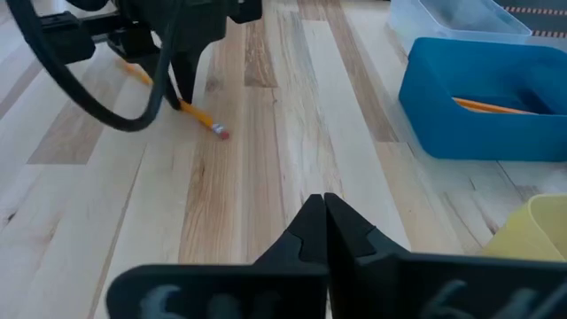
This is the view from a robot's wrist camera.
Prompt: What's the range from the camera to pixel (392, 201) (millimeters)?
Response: 251

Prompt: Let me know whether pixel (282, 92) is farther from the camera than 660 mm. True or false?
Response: false

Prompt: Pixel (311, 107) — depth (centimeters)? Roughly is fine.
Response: 32

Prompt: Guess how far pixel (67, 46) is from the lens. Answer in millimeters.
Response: 202

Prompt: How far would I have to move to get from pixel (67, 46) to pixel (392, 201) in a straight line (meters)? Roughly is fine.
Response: 0.28

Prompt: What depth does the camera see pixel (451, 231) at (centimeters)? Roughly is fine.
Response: 24

